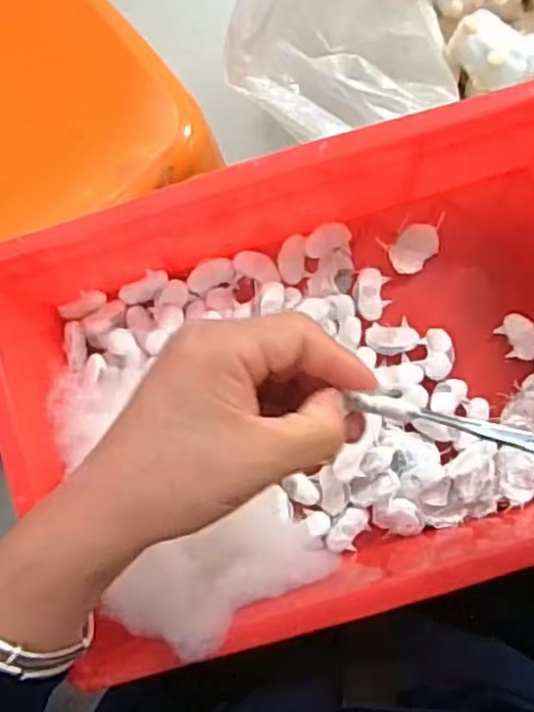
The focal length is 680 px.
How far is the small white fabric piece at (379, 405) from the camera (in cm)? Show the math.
Edges: (346, 396), (421, 413)
True span ≈ 3.3 cm
Span in pixels = √((421 - 346)² + (413 - 396)²) = 77 px
Distance from the camera = focal length · true span / span in pixels = 680 · 3.3 / 77 = 29.1 cm
